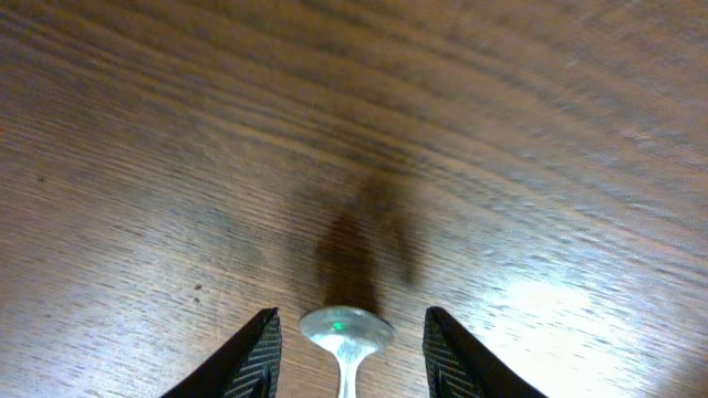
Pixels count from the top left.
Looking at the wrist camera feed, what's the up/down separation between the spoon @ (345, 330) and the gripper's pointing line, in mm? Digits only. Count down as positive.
9
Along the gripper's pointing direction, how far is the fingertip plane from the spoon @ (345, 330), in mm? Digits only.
7
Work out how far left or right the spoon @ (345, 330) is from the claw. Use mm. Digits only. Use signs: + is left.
2
